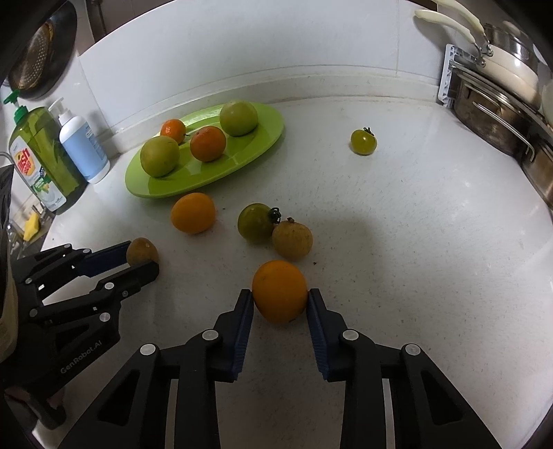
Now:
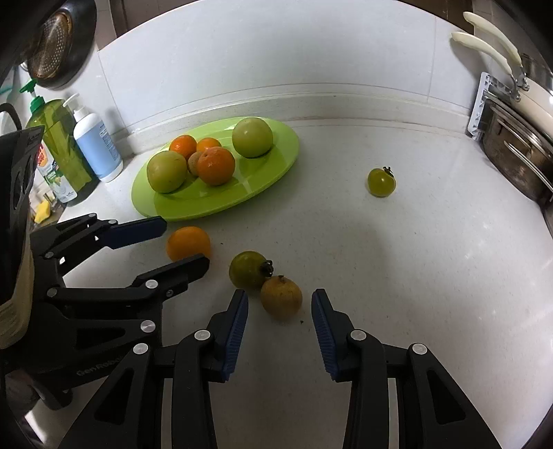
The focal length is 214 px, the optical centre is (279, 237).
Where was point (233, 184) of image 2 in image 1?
[224, 159]
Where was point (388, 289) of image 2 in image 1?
[388, 227]
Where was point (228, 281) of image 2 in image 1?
[238, 237]
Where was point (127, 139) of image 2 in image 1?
[111, 139]
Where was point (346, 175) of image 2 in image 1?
[330, 140]
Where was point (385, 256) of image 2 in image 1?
[378, 200]
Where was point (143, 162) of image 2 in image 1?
[130, 157]
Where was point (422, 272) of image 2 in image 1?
[415, 211]
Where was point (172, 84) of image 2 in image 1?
[153, 81]
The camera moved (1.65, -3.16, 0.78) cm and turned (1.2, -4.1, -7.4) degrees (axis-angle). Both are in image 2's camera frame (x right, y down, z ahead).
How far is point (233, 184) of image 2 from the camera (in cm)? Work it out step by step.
Same point in image 1: (224, 159)
Lens distortion: too large to triangulate
Estimated depth ≈ 21.3 cm
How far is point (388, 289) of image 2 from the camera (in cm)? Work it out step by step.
Same point in image 1: (388, 227)
Lens distortion: too large to triangulate
Estimated depth ≈ 13.7 cm
